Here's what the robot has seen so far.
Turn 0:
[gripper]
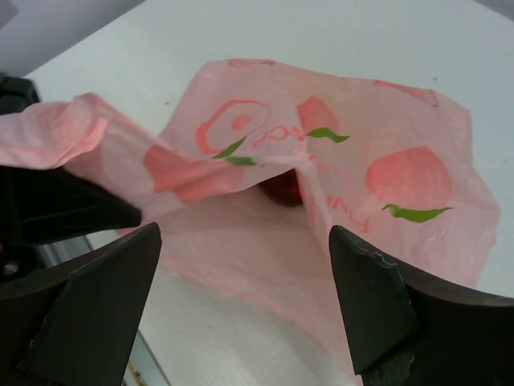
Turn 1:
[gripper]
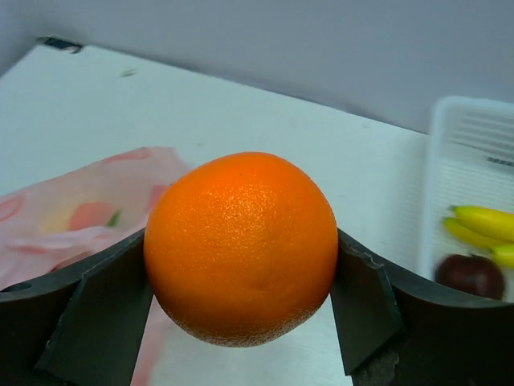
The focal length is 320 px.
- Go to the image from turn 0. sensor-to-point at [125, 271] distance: 10.9 cm
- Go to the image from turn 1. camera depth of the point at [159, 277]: 10.3 cm
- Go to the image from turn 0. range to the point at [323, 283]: 37.2 cm
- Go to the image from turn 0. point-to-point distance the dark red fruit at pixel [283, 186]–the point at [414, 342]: 35.3 cm
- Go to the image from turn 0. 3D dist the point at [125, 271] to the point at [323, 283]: 30.2 cm
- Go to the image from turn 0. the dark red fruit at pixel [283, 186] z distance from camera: 42.0 cm
